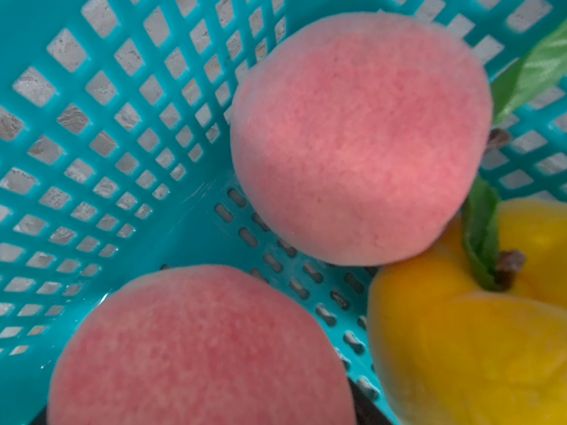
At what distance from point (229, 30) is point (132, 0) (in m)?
0.038

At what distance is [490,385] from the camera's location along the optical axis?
3.26 inches

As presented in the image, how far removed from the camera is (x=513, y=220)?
0.109 m

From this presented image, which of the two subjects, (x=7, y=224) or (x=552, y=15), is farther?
(x=552, y=15)

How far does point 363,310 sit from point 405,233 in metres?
0.066

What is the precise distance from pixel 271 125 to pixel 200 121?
0.042 meters

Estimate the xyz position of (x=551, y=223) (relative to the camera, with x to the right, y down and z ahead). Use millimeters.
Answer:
(68, 3, 104)

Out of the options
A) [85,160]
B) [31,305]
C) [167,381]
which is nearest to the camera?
[167,381]

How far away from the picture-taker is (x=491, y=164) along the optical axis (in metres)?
0.146

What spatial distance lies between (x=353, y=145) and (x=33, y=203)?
0.283ft

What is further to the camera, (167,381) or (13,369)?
(13,369)

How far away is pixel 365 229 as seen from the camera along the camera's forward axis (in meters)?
0.091

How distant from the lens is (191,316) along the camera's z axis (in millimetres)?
67

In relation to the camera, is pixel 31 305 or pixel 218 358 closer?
pixel 218 358

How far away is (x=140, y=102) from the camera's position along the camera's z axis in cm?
8.9

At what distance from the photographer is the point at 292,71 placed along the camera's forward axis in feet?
0.290

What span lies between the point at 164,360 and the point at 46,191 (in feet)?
0.196

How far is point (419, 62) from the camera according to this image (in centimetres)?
8.3

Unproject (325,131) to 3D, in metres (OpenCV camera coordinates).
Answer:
(0.009, -0.018, 0.084)

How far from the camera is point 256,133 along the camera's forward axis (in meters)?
0.095

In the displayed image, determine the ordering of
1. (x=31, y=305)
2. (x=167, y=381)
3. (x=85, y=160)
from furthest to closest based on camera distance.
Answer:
(x=31, y=305) > (x=85, y=160) > (x=167, y=381)

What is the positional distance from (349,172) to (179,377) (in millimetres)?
58

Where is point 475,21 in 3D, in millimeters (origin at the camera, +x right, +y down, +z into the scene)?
(55, -53, 113)
